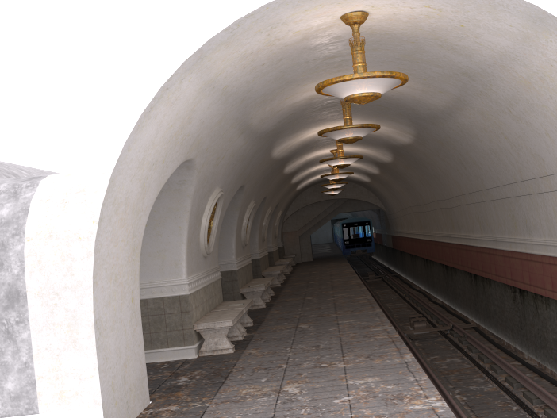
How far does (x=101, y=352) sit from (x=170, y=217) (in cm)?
425

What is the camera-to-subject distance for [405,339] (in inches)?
586

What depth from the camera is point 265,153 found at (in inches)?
586

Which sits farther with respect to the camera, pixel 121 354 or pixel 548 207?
pixel 548 207

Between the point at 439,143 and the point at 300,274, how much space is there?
13.7 m

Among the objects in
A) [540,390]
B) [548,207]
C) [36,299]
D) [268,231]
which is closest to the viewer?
[36,299]

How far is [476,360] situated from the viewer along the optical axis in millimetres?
13055

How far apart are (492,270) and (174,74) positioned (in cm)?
997

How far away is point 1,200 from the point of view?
874 centimetres

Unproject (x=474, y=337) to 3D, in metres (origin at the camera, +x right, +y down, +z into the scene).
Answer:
(4.00, 2.63, 14.10)

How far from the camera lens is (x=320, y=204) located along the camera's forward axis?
36121mm

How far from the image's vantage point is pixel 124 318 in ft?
24.3

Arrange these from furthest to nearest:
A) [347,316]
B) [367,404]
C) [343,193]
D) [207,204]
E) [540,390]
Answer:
[343,193], [347,316], [207,204], [540,390], [367,404]

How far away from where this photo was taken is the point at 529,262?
462 inches

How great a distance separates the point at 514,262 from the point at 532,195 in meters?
2.24

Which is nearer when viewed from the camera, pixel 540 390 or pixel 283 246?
pixel 540 390

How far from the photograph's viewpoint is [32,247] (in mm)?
8283

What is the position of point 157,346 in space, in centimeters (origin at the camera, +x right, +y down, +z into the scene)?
(-184, 209, 1081)

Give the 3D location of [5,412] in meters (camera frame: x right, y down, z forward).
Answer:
(-3.11, 2.33, 8.19)

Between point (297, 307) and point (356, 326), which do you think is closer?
point (356, 326)

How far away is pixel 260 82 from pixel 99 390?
4.24 m

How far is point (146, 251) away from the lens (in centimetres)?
1083

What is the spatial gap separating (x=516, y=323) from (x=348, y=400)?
24.2 ft
